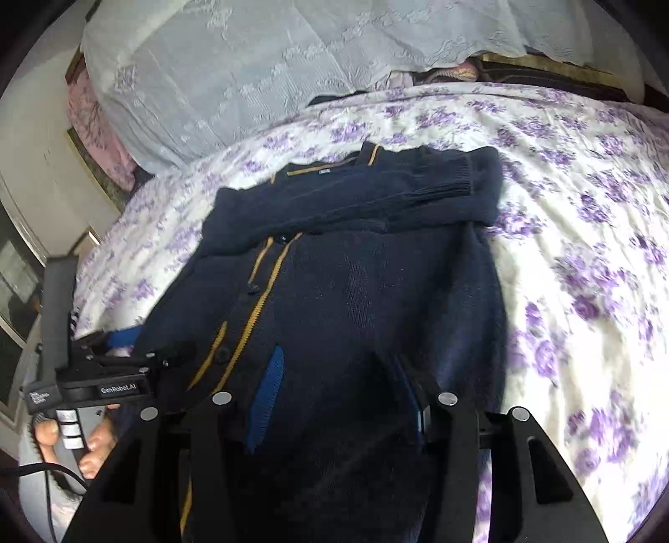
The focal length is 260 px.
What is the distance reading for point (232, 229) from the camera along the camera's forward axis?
11.20 inches

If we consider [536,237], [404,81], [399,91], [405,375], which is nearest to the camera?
[405,375]

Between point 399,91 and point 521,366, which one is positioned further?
point 399,91

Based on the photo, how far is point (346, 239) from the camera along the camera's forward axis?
19.8cm

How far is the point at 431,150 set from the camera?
0.257 metres

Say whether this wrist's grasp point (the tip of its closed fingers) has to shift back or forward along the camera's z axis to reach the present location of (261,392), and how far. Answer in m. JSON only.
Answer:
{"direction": "back", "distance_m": 0.045}

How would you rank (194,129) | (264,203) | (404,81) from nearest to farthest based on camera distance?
1. (264,203)
2. (404,81)
3. (194,129)

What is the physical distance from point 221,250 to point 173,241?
14.6 cm

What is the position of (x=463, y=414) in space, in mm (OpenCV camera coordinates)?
(39, 40, 66)

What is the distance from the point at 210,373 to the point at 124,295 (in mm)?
273

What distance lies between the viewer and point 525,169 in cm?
19.8

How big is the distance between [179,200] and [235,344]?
0.465m

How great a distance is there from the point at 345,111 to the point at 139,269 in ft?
1.596

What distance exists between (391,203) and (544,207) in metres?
0.138

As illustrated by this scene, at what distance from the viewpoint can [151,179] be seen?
2.791 ft

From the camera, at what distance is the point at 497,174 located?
19.1 cm

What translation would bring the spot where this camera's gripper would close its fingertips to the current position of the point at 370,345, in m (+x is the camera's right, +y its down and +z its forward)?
(0.017, -0.004, 0.005)

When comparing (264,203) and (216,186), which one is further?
(216,186)

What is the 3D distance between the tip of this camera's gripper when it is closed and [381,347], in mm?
22

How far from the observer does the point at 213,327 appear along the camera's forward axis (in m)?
0.191

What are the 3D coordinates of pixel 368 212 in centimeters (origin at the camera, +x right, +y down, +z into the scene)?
(2.7, -5.9, 20.8)

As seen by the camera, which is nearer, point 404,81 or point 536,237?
point 536,237

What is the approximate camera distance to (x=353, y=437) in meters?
0.104

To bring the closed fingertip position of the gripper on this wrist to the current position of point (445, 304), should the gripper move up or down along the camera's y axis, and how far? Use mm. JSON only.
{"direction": "up", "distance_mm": 26}

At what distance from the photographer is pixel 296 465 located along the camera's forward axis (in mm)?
99

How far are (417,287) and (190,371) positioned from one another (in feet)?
0.549

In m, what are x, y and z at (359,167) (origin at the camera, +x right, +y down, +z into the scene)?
(0.026, -0.135, 0.277)
